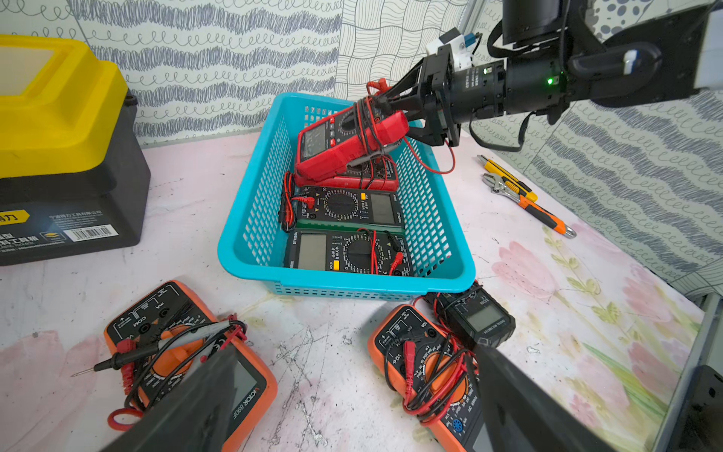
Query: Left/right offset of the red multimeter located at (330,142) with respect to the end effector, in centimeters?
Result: 3.8 cm left
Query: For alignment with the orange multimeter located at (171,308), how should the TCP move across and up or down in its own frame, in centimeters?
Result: 19.1 cm left, 10.7 cm down
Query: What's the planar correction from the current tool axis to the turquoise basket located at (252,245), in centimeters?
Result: 11.7 cm left, 6.5 cm down
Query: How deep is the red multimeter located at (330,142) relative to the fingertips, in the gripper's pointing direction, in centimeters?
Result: Around 31.1 cm
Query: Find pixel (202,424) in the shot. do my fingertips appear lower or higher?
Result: Higher
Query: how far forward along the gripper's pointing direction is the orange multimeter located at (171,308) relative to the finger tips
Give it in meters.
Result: Around 0.133 m
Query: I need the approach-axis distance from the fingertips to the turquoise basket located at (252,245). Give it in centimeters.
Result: Around 18.0 cm
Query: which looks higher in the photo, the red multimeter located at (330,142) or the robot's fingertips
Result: The red multimeter located at (330,142)
